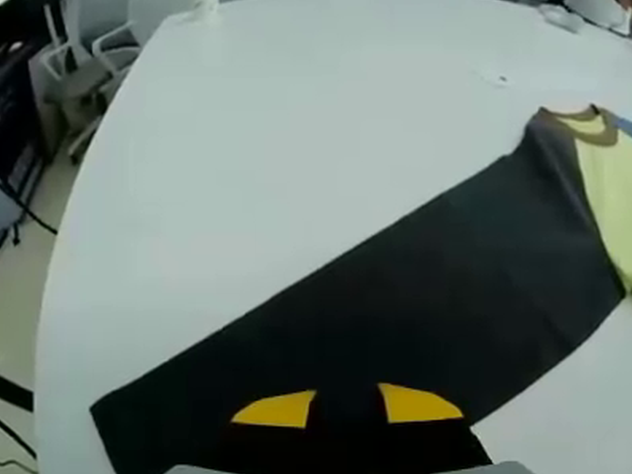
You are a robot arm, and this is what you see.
Tell me how far it is between the white bench near (316,108) and the dark grey sleeve near (395,307). [centimeters] Number only.
Answer:
20.5
Tell me how far it is between pixel (529,161) and the small collar near (599,124). [centimeters] Number only.
Answer:
18.1
Tell me how far it is between pixel (615,164) and pixel (185,395). [centimeters] Number only.
Answer:
40.7
Tell me how far it is between pixel (177,5) and pixel (589,285). [centimeters] Number only.
Answer:
250.4
Tell me how far it is between pixel (155,462) and pixel (261,69). [centimeters] Number only.
Answer:
39.0
What's the distance to pixel (589,285) from the camera position, in centimeters? Number only.
Answer:
16.5
Estimate depth: pixel (261,69). [centimeters] Number only.
Answer:
36.5
What is the distance between the camera and the white bench near (316,108), in centimeters? Number only.
Answer:
29.8
